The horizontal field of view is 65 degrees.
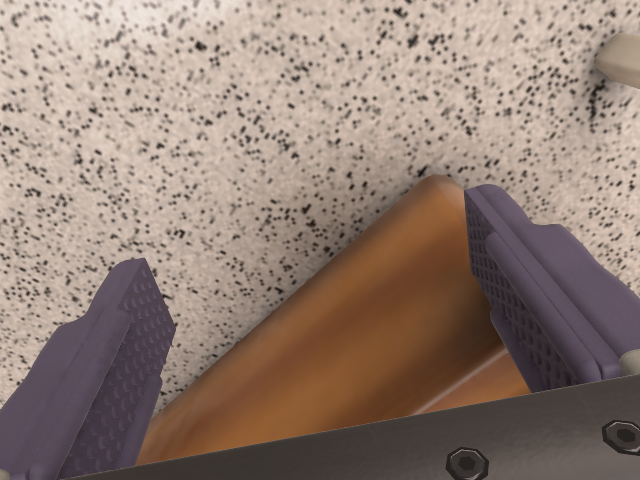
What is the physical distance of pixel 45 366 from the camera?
11.0 centimetres

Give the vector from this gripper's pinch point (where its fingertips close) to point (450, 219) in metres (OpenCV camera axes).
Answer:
(0.054, -0.015, 0.042)

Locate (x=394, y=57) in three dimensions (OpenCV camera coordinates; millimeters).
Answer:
(32, -79, 217)

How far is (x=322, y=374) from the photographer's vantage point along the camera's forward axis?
19.2cm

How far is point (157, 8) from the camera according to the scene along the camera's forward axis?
20.5cm

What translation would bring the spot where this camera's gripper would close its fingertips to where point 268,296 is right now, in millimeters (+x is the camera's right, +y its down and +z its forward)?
(-25, 23, 118)

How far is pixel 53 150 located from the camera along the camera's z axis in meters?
0.230

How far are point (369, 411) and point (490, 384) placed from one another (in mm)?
162

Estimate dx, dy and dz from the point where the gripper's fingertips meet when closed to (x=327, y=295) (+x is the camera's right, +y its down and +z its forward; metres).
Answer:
(0.006, 0.019, 0.079)

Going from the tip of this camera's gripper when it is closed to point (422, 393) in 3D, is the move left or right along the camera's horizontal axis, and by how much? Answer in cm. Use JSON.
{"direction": "right", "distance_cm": 3.3}

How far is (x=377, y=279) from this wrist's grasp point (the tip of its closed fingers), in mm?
61

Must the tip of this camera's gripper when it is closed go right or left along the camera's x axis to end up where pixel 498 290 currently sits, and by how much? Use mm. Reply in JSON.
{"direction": "right", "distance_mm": 48}

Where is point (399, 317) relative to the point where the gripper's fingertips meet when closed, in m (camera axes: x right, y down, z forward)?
(0.031, 0.020, 0.025)

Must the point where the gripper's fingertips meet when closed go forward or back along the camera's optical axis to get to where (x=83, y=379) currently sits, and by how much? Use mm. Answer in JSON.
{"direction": "back", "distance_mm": 49}

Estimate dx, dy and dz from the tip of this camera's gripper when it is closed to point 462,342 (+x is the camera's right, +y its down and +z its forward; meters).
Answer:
(0.044, 0.023, -0.007)

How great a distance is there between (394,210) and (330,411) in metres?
0.102

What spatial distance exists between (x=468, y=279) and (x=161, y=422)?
0.674 feet

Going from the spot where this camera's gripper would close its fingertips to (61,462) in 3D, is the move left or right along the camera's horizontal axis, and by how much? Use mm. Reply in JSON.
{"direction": "left", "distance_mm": 43}

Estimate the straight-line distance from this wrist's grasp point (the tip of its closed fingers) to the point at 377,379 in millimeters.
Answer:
46

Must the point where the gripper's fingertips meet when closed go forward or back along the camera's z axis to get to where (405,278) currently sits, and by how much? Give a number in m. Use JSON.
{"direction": "forward", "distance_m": 0.038}
